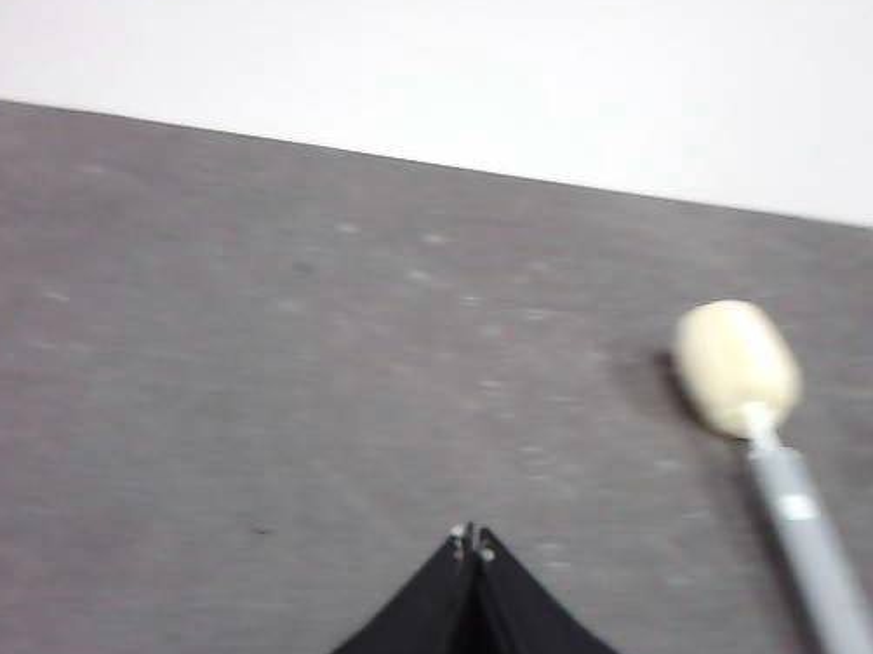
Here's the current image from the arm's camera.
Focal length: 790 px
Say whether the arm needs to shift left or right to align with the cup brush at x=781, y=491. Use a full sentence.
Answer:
Relative to the gripper, the cup brush at x=781, y=491 is on the right.
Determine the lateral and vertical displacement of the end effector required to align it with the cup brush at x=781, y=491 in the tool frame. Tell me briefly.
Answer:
You'd move 140 millimeters right and 94 millimeters down.
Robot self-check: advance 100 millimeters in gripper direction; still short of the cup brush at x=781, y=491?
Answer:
yes
